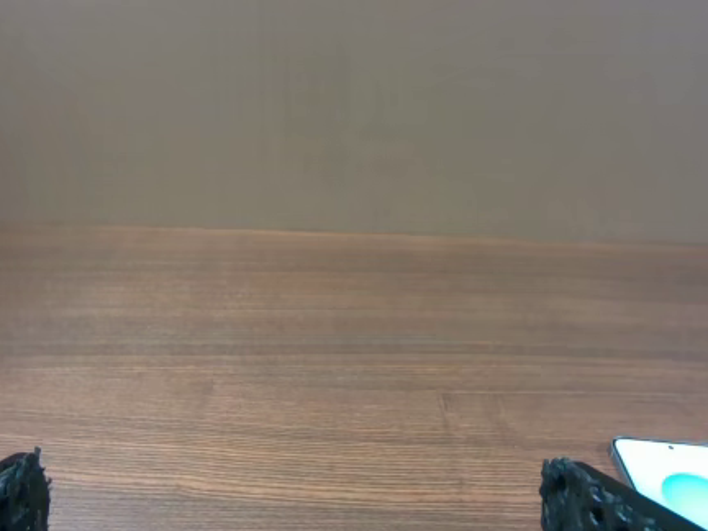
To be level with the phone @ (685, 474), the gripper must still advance 16.1 cm.
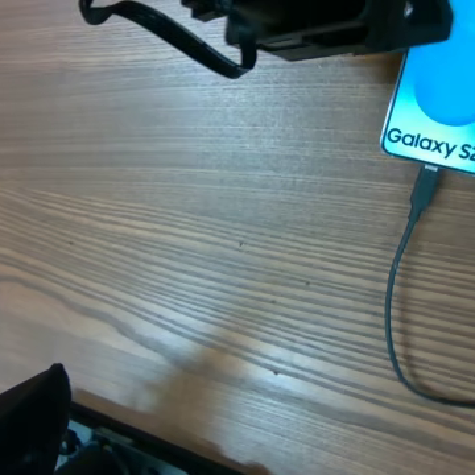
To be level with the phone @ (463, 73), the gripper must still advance 20.3 cm.
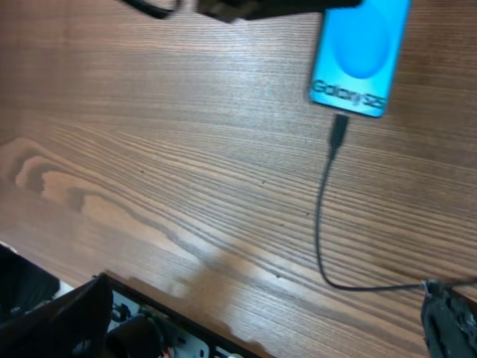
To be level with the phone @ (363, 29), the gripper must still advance 17.0 cm.
